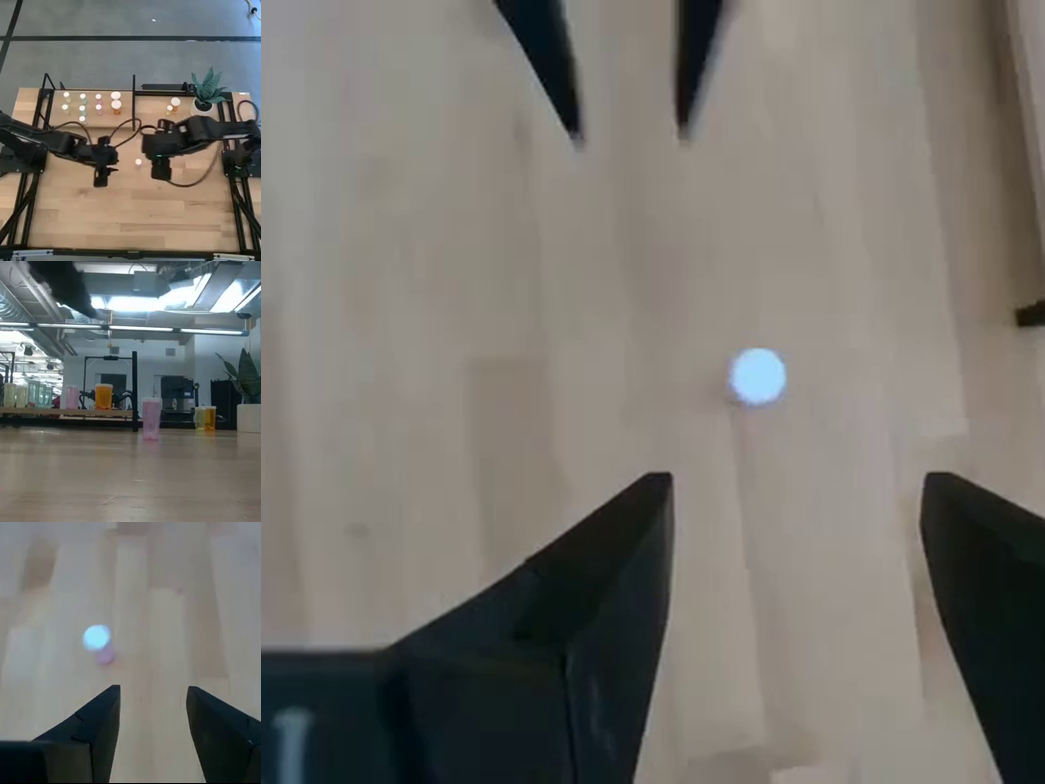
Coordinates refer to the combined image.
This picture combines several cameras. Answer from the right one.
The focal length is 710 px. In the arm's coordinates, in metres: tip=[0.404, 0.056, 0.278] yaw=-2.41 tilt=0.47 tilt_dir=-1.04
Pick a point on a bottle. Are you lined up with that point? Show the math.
Bottle: at (758, 379)
Spot straight below the gripper: (689, 475)
Offset right in the picture: about 0.029 m
Offset up in the picture: about 0.046 m
Picture right, in the arm's axes = (cos(yaw), sin(yaw)) = (cos(-2.41), sin(-2.41)) = (-0.744, -0.668)
Picture up, in the arm's axes = (-sin(yaw), cos(yaw)) = (0.668, -0.744)
Move = offset right * picture right + offset up * picture up = 0.029 * (-0.744, -0.668) + 0.046 * (0.668, -0.744) = (0.009, -0.054) m
Target = tip + move = (0.404, 0.056) + (0.009, -0.054) = (0.413, 0.002) m
Length of the move = sqrt(0.009^2 + (-0.054)^2) = 0.055 m
Lined up (within 0.02 m)? 0.055 >= 0.02, so no
